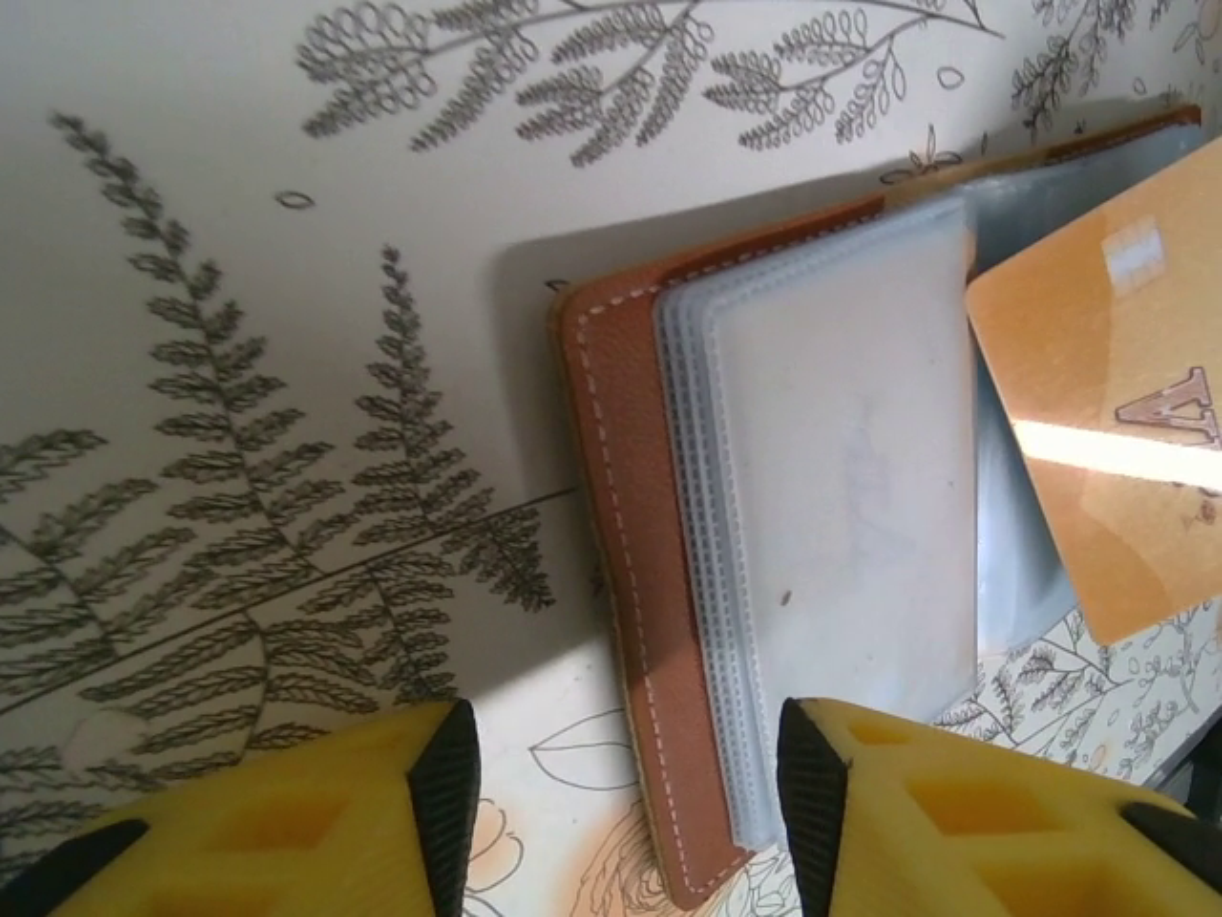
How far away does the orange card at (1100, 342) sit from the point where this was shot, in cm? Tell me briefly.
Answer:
Looking through the camera, the orange card at (1100, 342) is about 12.0 cm away.
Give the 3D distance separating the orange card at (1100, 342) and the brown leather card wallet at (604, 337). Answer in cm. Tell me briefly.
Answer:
The orange card at (1100, 342) and the brown leather card wallet at (604, 337) are 8.7 cm apart.
